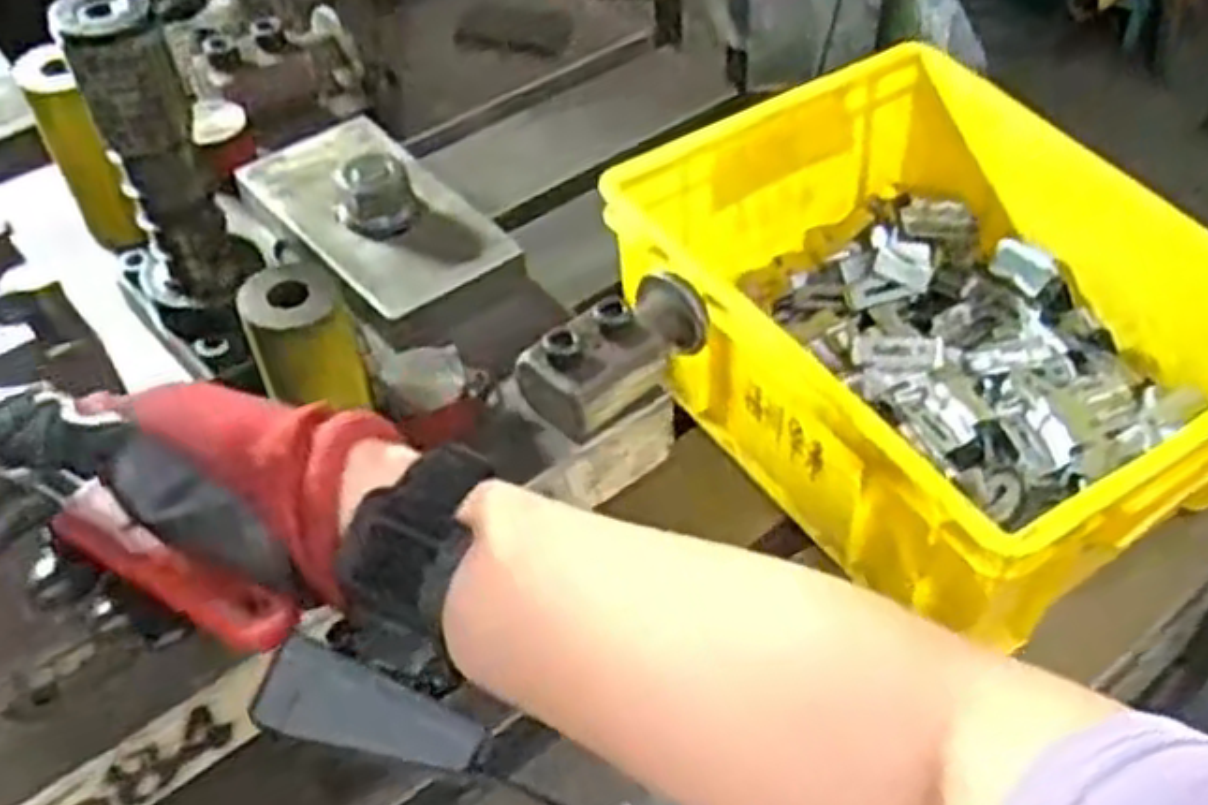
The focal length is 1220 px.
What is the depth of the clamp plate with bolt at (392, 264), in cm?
63.3
